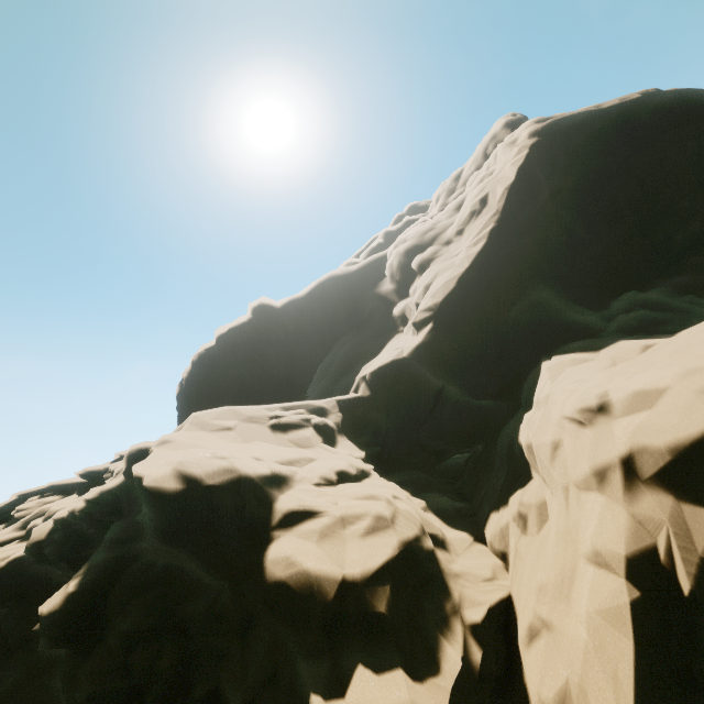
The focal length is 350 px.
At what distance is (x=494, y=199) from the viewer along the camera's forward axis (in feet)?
61.0

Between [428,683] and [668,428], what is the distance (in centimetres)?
552

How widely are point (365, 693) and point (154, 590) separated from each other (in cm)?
454

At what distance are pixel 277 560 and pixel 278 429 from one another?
20.6 ft

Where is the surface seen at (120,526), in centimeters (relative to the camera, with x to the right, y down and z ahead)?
(-533, 402, 811)

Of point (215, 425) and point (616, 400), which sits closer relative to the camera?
point (616, 400)

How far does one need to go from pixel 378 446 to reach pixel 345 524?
755 centimetres

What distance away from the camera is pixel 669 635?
15.2ft

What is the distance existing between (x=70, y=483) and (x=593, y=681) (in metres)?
20.4

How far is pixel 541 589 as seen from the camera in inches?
257

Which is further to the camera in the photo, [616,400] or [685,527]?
[616,400]

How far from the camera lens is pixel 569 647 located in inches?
218

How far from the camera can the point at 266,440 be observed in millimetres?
11047

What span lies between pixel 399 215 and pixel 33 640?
4674cm

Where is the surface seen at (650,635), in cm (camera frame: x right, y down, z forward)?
(398, 377, 469)

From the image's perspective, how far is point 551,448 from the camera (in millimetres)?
7766

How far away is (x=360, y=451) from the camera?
13.6 meters

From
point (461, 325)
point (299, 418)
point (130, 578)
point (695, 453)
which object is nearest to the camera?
point (695, 453)

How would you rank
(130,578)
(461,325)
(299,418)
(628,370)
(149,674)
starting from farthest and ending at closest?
(461,325) > (299,418) > (628,370) > (130,578) > (149,674)

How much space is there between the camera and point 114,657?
632cm

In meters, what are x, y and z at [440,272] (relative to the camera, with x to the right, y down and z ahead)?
(4.59, -4.13, 18.23)

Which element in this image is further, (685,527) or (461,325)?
(461,325)

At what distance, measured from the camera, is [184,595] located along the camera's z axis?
6.85 m
